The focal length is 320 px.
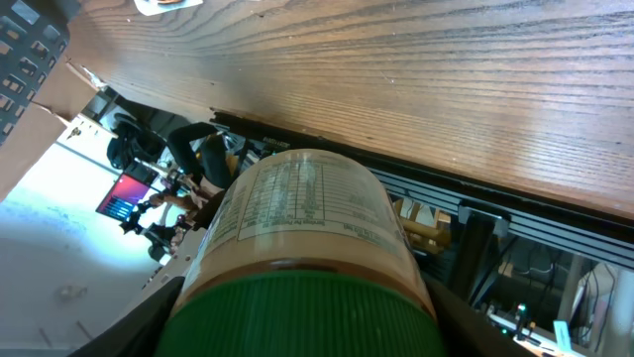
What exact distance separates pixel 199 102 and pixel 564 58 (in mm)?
479

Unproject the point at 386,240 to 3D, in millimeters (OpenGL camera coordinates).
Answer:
(17, -15, -76)

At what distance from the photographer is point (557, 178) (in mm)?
238

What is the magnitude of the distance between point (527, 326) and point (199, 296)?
1.305 m

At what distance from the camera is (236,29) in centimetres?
27.7

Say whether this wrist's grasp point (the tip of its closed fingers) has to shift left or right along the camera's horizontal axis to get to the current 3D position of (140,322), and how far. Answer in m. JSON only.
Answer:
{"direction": "left", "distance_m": 0.035}

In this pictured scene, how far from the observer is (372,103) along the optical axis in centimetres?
27.3

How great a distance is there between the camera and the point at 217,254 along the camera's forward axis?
7.3 centimetres

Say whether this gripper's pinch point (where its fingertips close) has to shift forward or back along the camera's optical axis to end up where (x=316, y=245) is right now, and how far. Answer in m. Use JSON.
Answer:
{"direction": "back", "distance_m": 0.027}

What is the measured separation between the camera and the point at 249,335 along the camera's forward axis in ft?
0.176

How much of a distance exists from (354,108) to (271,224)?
23.8cm

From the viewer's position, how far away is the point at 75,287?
3.291 metres

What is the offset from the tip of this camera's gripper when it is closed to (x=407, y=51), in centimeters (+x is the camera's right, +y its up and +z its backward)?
(5.9, 11.4, -10.6)

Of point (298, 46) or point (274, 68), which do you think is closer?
point (298, 46)

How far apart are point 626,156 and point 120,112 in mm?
3589

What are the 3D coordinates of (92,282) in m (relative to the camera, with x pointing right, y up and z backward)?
(-2.348, -1.118, -3.372)

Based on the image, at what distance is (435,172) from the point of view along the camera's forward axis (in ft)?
1.063

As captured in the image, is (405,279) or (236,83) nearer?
(405,279)

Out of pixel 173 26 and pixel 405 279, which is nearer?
pixel 405 279

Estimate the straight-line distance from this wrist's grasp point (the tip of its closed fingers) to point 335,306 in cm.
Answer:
4.0

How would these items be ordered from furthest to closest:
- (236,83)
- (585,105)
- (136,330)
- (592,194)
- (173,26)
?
(236,83) → (173,26) → (592,194) → (585,105) → (136,330)

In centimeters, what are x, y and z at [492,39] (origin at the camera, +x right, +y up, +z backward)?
(9.2, 7.1, -16.4)

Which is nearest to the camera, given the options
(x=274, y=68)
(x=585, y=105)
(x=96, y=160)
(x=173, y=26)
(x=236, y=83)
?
(x=585, y=105)

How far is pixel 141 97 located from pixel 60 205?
326.5 centimetres

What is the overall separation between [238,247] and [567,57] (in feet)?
0.578

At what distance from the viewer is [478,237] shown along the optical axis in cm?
32.5

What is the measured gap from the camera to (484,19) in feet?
0.512
